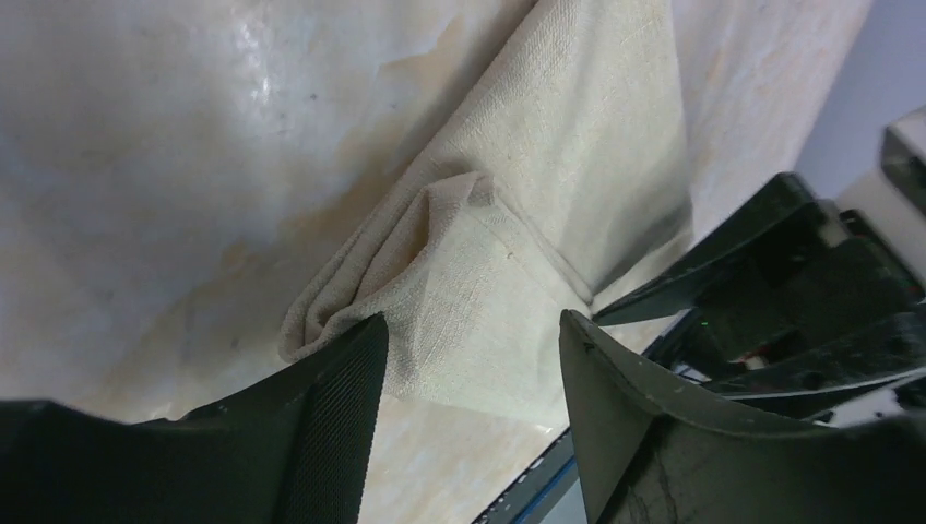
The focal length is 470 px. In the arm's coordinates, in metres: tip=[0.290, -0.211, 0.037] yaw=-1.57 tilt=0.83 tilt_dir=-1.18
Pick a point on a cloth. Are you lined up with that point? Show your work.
Cloth: at (538, 197)
Spot straight below the gripper: (424, 293)
Error right in the image ≈ 0.059 m
Error up in the image ≈ 0.016 m
Image right, in the arm's axes = (cos(yaw), sin(yaw)) = (cos(-1.57), sin(-1.57)) = (0.001, -1.000)
Image up, in the arm's axes = (-sin(yaw), cos(yaw)) = (1.000, 0.001)
Move = error right × image right + error up × image up = 0.059 × (0.001, -1.000) + 0.016 × (1.000, 0.001) = (0.016, -0.059) m
New position = tip + move = (0.290, -0.211) + (0.016, -0.059) = (0.306, -0.270) m
Length of the move = √(0.016² + (-0.059)²) = 0.061 m
Lined up (within 0.02 m)? 0.061 ≥ 0.02, so no
